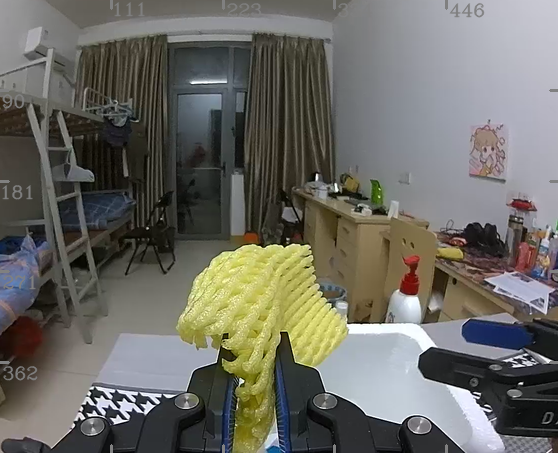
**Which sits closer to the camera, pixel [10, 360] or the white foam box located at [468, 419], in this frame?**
the white foam box located at [468, 419]

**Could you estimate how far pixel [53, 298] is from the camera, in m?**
1.77m

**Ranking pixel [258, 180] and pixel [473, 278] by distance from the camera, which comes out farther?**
pixel [258, 180]

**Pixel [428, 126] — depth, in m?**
1.95m

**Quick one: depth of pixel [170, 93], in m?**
3.56m

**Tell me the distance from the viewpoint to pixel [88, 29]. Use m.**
3.02m

